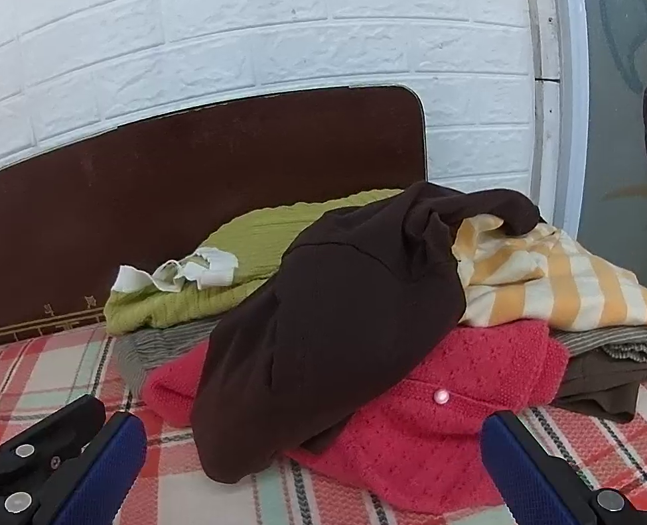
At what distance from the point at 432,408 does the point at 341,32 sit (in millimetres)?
427

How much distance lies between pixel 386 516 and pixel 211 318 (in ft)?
0.79

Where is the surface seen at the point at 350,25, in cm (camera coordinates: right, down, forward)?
(3.5, -29.2, 44.4)

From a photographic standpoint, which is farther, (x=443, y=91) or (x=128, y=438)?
(x=443, y=91)

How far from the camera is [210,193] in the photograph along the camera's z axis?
19.09 inches

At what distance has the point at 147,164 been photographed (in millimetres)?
454

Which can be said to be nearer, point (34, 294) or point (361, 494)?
point (361, 494)

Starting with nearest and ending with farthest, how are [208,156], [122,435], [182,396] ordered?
[122,435] → [182,396] → [208,156]

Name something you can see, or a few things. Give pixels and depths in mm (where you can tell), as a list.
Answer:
- green ribbed sweater [213,296]: 377 mm
- yellow striped cloth [570,288]
- red knit sweater [450,421]: 258 mm
- dark brown garment [333,323]

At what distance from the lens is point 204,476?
0.26m

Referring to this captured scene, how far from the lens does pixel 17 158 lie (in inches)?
16.07

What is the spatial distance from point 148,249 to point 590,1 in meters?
0.82

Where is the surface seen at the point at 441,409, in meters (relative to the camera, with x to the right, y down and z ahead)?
(0.082, 0.100, 0.262)

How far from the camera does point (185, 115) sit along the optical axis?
17.11 inches

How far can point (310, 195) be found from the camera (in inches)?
19.83

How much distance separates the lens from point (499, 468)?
89 mm

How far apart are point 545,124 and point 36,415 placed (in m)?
0.77

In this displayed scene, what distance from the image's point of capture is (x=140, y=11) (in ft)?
1.25
